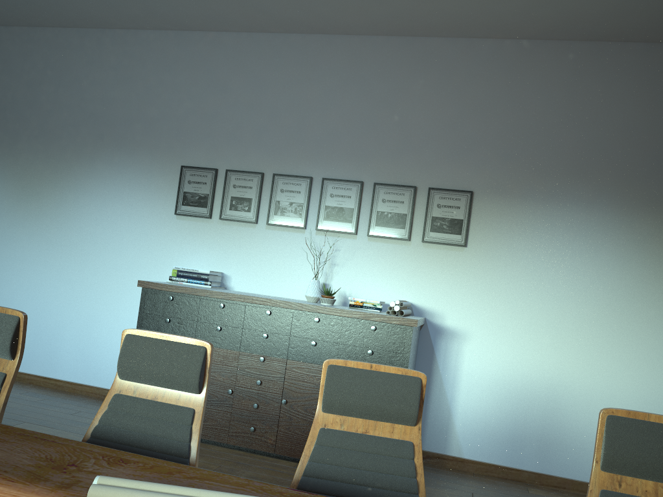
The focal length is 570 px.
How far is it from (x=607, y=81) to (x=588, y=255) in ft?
4.77

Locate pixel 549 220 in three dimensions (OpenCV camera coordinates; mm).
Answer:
(1824, -452, 4801)

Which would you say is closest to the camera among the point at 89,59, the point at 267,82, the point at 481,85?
the point at 481,85

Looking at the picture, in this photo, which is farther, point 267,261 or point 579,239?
point 267,261

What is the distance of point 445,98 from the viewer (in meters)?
5.05

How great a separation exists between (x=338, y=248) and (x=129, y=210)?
217 centimetres

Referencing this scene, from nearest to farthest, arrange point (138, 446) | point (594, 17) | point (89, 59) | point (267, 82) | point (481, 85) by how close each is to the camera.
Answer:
point (138, 446) < point (594, 17) < point (481, 85) < point (267, 82) < point (89, 59)

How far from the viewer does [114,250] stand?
18.8ft

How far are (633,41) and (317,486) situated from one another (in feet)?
14.9

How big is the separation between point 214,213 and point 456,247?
2.30 meters

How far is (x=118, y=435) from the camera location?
2.18m

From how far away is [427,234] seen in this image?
5.01m

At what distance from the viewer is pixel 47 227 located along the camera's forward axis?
19.5 ft

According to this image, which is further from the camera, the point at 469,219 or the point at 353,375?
the point at 469,219

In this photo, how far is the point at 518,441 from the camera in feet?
15.6

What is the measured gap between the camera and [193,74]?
5.63m

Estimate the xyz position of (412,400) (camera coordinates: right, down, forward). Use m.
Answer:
(0.30, 0.46, 2.12)

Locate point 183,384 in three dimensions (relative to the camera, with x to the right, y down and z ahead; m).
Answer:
(-0.57, 0.42, 2.20)

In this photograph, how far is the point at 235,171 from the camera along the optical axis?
5451 millimetres

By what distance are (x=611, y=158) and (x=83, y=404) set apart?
5135 millimetres

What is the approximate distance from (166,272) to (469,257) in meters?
2.88

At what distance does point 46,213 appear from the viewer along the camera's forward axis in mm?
5939

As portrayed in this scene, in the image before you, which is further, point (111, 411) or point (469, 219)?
point (469, 219)
